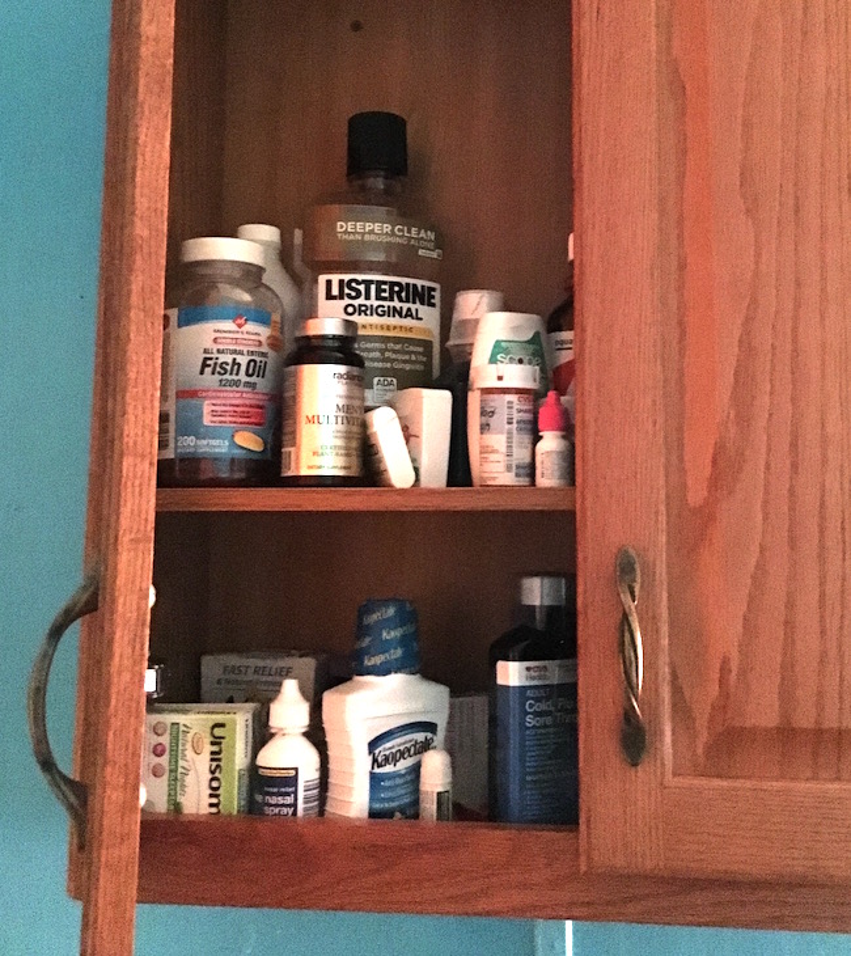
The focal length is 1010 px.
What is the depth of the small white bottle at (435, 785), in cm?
67.5
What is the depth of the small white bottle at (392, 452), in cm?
70.0
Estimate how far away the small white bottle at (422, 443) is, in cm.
71.4
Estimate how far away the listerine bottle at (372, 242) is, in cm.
78.1
